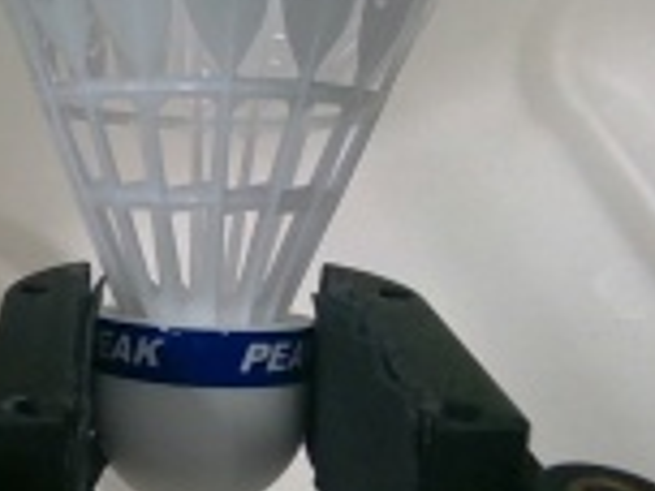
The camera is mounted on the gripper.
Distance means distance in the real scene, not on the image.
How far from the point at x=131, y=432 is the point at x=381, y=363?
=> They're about 2.3 centimetres apart.
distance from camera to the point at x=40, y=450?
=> The point at x=40, y=450 sits about 6.9 centimetres away.
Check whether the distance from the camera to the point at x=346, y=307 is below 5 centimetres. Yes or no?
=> No
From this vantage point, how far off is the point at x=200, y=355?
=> It's about 8.1 centimetres away.
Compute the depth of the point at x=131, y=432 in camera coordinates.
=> 8.4 centimetres or so.
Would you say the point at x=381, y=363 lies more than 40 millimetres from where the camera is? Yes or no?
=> Yes
